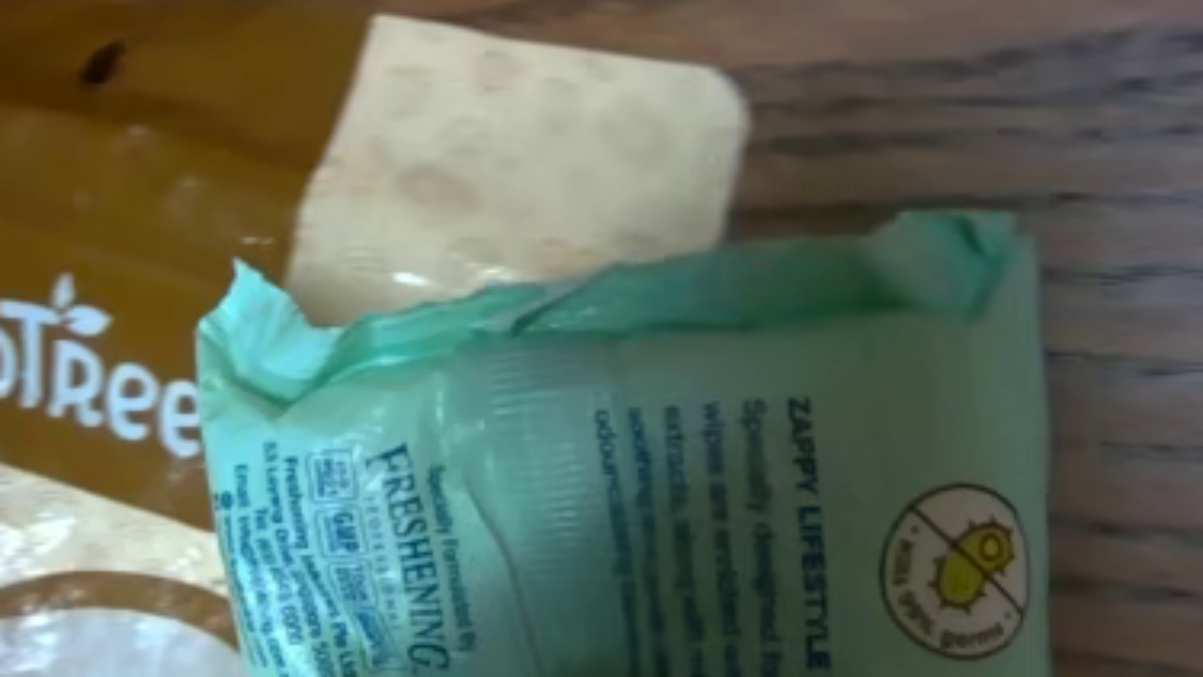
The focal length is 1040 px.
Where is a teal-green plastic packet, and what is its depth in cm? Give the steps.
Location: (630, 505)
Endpoints: (241, 632), (1043, 623)
Size in the image = √((1043 − 241)² + (632 − 623)²) = 802 px
Physical size ≈ 6.7 cm
Depth = focal length × physical size / size in the image = 1040 × 6.7 / 802 = 8.7 cm
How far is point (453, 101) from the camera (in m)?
0.118
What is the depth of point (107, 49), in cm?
12.9
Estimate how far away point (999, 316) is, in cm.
8.1
